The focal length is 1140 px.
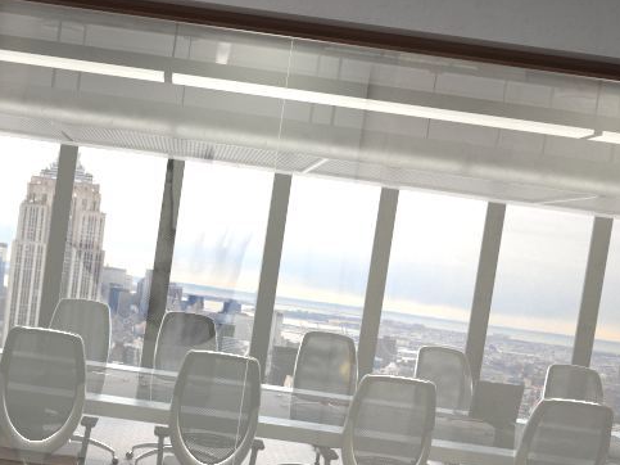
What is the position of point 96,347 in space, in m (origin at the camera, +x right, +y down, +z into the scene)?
(-0.68, 0.37, 3.60)

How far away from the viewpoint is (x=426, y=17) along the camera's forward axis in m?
3.59

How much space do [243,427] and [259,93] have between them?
1.07 meters

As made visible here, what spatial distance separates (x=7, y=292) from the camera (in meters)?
3.57

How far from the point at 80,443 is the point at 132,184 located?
2.80 ft

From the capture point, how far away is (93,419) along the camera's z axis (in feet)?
11.8

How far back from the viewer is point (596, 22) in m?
3.65

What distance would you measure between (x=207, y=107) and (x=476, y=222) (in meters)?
0.93

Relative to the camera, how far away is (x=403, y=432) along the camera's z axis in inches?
146

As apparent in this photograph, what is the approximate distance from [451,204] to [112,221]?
1.08 metres

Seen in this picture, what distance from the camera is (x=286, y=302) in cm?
367

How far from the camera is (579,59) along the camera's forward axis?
3.74m

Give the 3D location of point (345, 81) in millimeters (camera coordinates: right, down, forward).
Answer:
(109, -474, 3691)

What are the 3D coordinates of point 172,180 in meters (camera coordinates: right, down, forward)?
(-0.44, -0.17, 3.63)

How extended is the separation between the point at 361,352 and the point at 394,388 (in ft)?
0.52

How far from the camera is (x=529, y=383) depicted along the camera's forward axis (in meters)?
3.75

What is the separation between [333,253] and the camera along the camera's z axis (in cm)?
368

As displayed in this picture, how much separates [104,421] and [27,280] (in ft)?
1.70
